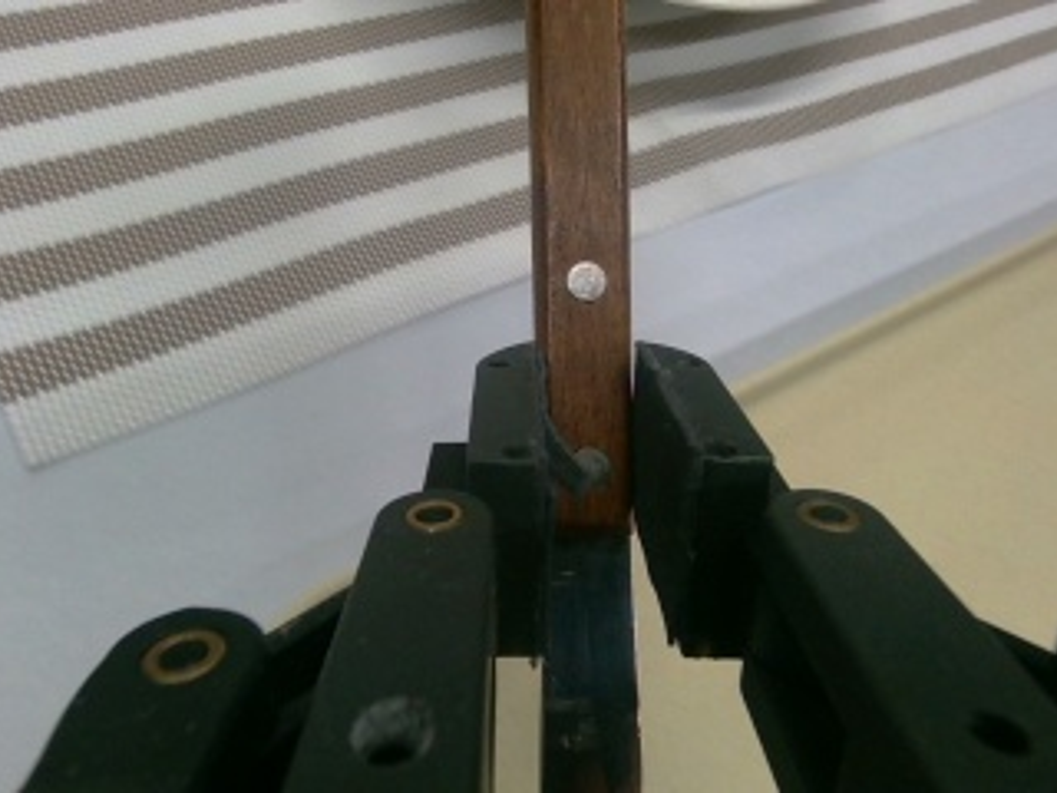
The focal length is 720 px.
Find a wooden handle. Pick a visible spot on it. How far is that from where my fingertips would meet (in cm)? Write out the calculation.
Where the fingertips would meet: pixel (579, 409), depth: about 11.2 cm
Wooden handle: pixel (579, 153), depth: about 10.1 cm
Forward = object depth - fingertip depth = 10.1 - 11.2 = -1.1 cm
Right of the fingertips: about -0.1 cm
Down from the fingertips: about -3.6 cm
Total distance = sqrt(forward^2 + right^2 + down^2) = sqrt((-1.1)^2 + (-0.1)^2 + (-3.6)^2) = 3.8 cm
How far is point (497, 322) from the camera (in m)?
0.183
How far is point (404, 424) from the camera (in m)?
0.166
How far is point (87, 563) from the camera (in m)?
0.139
